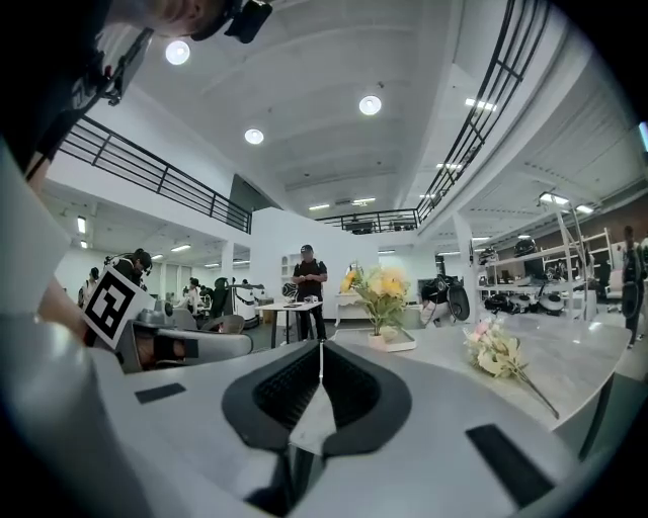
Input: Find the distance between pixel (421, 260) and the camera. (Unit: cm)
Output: 487.9 cm
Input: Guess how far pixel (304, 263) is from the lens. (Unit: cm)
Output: 235.1 cm
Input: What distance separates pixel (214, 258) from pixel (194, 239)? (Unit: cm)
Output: 151.5 cm
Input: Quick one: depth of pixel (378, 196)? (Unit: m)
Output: 5.988 m
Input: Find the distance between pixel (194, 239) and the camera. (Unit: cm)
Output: 356.5 cm
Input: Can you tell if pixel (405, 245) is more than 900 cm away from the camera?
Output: no
